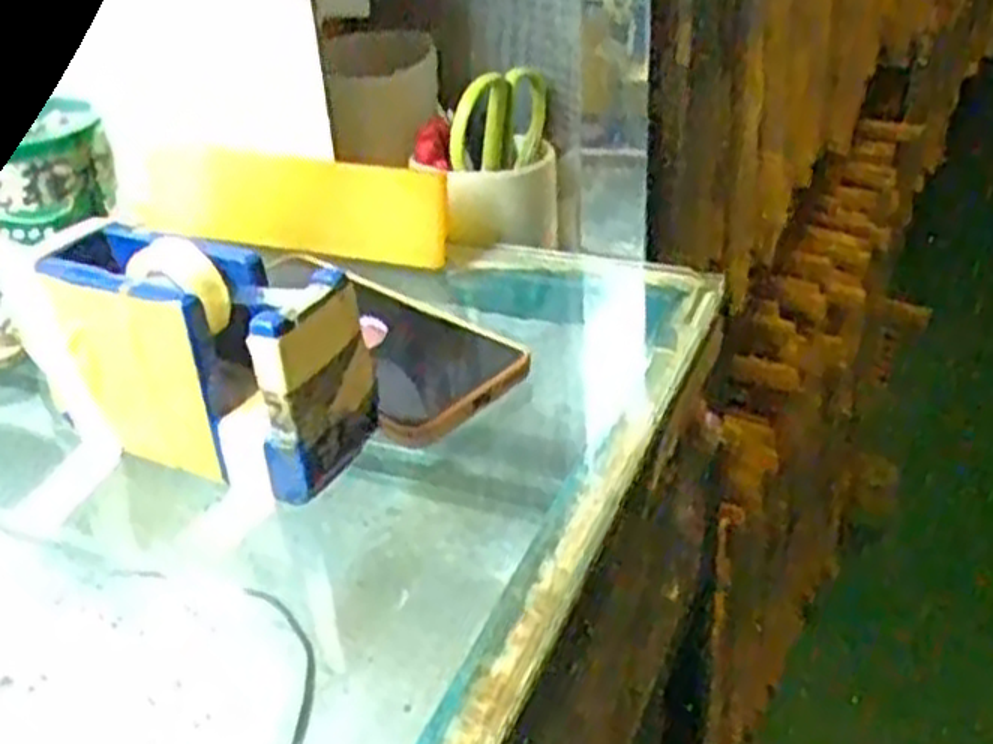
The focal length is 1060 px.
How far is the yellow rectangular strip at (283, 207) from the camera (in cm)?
59.8
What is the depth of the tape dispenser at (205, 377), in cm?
40.9
